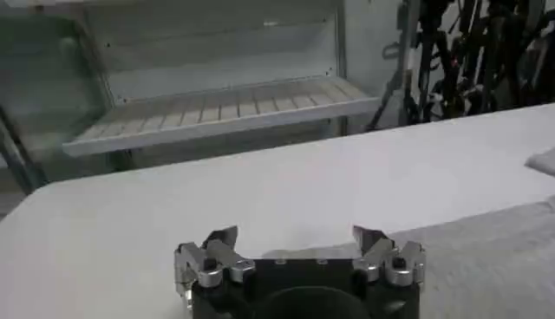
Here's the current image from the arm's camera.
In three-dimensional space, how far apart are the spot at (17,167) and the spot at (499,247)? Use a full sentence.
The spot at (17,167) and the spot at (499,247) sit about 35.3 in from each other.

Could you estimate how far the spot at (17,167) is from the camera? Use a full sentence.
Relative to the camera, the spot at (17,167) sits at a depth of 25.9 in.

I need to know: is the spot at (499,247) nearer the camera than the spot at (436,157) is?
Yes.

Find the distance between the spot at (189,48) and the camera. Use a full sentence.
The z-distance from the camera to the spot at (189,48) is 41.3 in.

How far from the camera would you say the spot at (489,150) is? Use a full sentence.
The estimated depth of the spot at (489,150) from the camera is 15.8 in.

